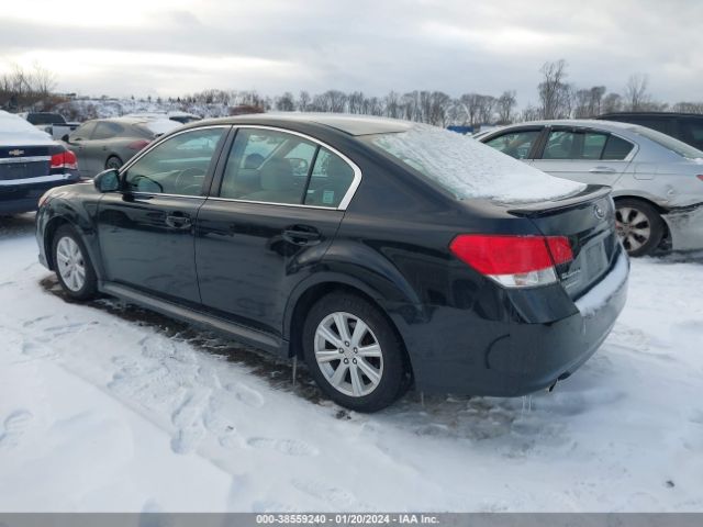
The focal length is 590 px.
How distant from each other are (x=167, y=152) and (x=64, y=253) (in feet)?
4.86

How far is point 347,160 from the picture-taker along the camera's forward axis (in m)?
3.24

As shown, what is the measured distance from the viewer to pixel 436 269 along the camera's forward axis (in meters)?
2.82

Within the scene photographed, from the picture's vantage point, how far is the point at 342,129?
344 centimetres

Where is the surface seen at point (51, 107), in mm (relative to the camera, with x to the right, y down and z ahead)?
(-29264, -15247, 57531)

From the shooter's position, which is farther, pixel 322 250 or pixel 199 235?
pixel 199 235

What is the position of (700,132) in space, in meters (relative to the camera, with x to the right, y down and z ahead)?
(5.02, -1.89, 8.51)

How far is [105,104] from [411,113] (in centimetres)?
4460

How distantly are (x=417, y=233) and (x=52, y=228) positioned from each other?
12.0 ft

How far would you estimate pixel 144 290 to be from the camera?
432cm

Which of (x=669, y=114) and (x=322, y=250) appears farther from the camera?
(x=669, y=114)

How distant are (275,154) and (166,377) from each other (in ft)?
4.98

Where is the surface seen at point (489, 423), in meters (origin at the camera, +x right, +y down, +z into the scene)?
(0.75, 0.87, 3.21)

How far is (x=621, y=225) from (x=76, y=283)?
5.69 m

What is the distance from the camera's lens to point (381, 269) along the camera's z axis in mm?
2959

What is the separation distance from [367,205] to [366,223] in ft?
0.34

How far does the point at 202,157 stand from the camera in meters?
4.02

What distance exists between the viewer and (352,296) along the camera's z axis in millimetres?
3111

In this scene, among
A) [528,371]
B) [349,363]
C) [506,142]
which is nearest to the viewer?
[528,371]

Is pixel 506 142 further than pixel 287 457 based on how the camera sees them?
Yes

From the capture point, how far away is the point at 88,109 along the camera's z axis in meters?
65.4

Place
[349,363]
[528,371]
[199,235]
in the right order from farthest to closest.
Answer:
1. [199,235]
2. [349,363]
3. [528,371]

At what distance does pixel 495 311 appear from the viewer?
8.85 ft
